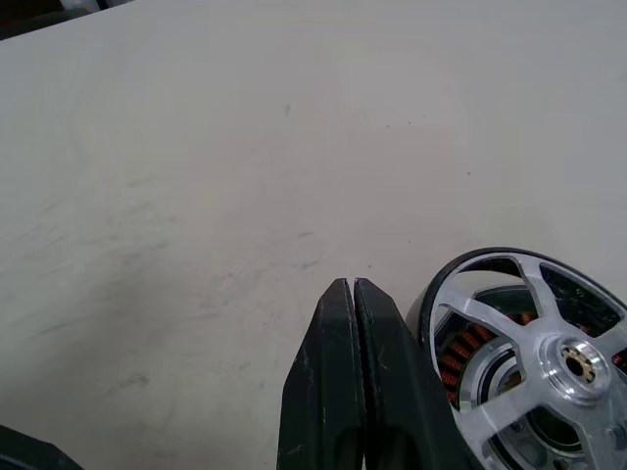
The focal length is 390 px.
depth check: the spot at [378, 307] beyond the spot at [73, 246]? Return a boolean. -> false
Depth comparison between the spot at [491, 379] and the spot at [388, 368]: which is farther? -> the spot at [491, 379]
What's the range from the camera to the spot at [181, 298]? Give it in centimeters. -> 19.0 cm
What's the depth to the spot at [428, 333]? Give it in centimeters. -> 12.2 cm
